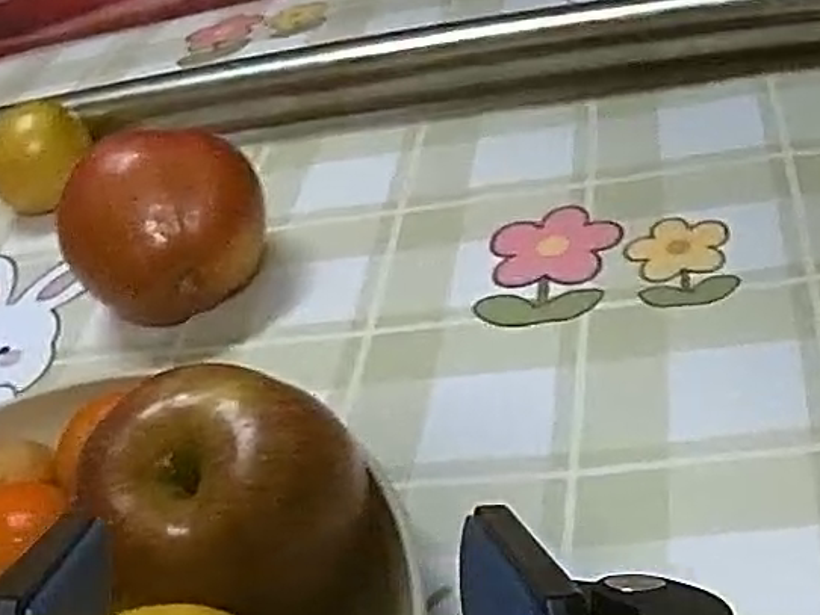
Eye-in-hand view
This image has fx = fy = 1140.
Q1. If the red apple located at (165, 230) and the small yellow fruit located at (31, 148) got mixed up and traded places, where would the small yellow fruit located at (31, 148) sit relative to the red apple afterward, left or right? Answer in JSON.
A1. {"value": "right"}

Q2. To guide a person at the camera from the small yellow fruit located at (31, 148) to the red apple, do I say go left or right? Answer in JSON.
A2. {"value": "right"}

